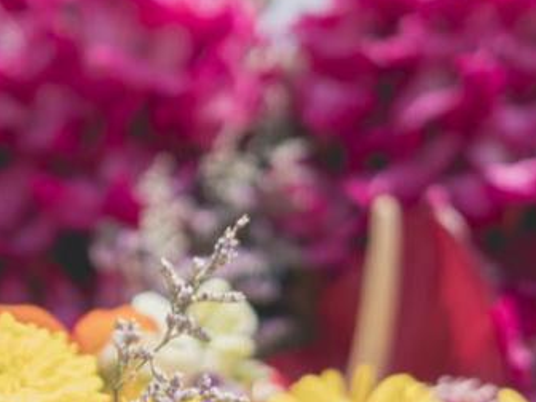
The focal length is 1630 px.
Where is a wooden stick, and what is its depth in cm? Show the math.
Position in the image: (378, 291)
Edges: (374, 372), (390, 197)
Span in pixels = sqrt((390 - 374)^2 + (372 - 197)^2) = 176 px
Actual span: about 8.2 cm
Depth = focal length * actual span / span in pixels = 1630 * 8.2 / 176 = 75.9 cm
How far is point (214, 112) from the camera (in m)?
1.04
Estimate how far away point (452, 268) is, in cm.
80.1
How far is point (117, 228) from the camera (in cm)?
101.8
